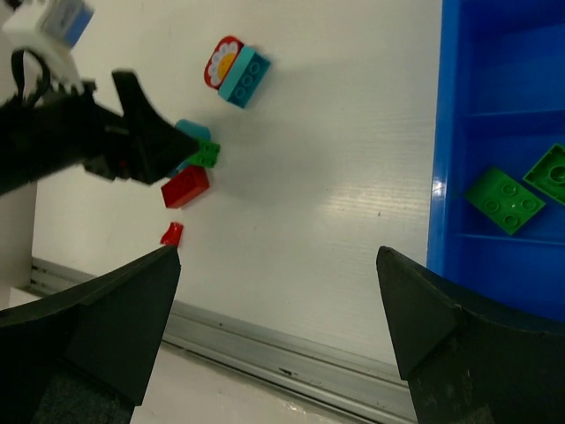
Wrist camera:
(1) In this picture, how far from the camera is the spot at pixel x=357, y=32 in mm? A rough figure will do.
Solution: 345
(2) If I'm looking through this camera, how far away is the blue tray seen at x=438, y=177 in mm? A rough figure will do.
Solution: 220
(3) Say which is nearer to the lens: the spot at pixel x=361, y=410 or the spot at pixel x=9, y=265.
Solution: spot at pixel x=361, y=410
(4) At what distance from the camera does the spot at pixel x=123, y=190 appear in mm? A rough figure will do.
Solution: 536
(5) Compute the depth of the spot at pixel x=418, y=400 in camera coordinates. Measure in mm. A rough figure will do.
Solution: 102
